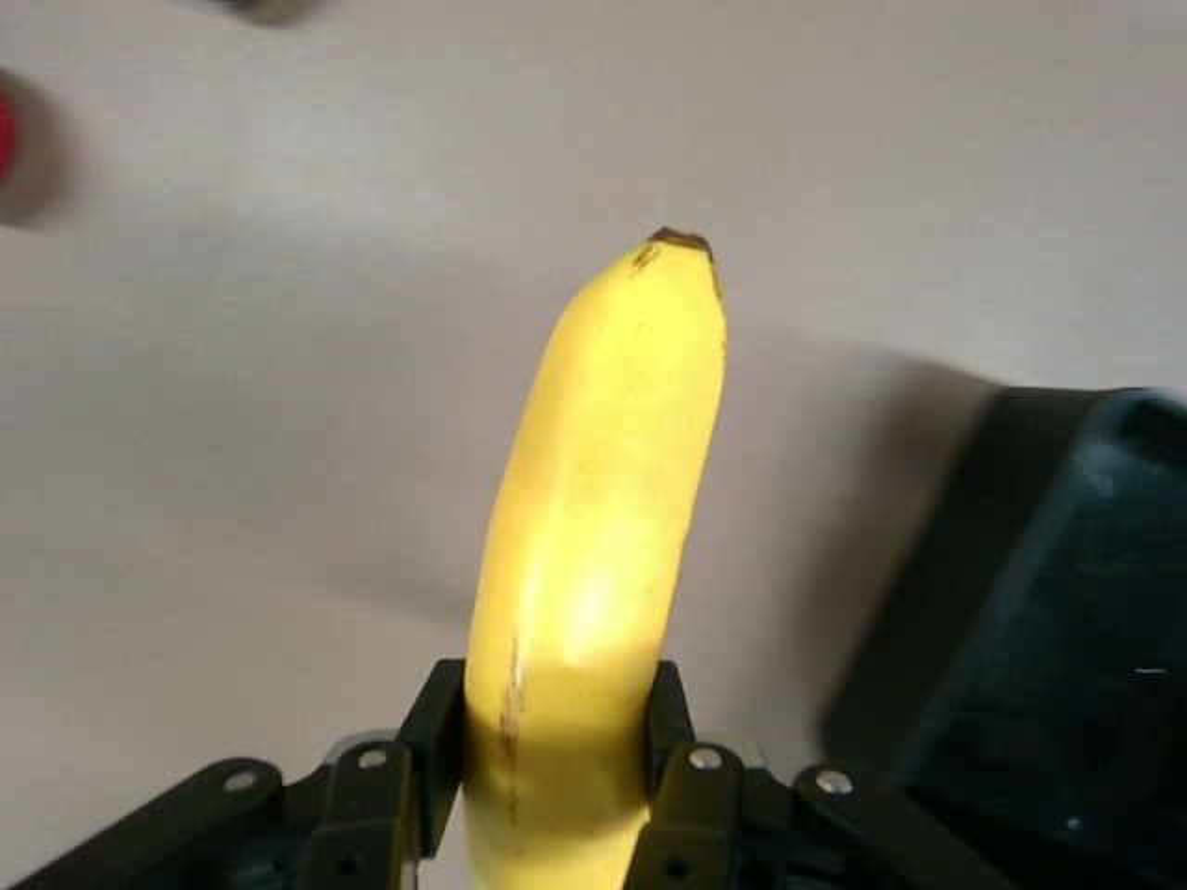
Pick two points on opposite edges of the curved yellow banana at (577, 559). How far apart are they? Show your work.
Physical size ≈ 3.7 cm
Edges: (486, 544), (676, 577)
Apparent size = sqrt((676 - 486)^2 + (577 - 544)^2) = 193 px
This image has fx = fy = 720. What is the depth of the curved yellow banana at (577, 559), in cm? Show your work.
Distance = focal length * physical size / apparent size = 720 * 3.7 / 193 = 13.8 cm
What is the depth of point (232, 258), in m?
0.368
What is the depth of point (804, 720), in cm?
40.3
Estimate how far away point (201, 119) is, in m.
0.354
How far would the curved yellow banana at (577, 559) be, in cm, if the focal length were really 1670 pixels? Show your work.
Distance = focal length * physical size / apparent size = 1670 * 3.7 / 193 = 32.0 cm
